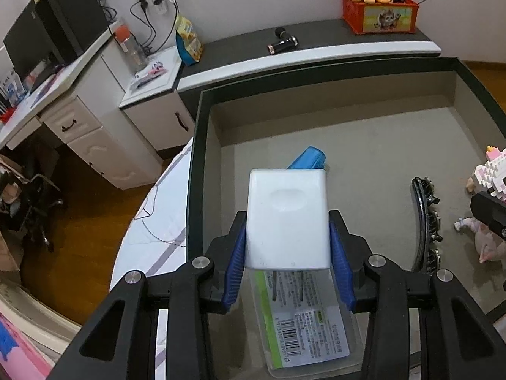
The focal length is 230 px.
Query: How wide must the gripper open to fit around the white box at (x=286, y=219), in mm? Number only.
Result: 37
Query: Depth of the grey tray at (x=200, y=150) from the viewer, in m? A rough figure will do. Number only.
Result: 0.17
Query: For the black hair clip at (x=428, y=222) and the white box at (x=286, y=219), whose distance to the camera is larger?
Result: black hair clip
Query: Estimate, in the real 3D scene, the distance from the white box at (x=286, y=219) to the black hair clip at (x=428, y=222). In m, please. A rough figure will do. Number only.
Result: 0.12
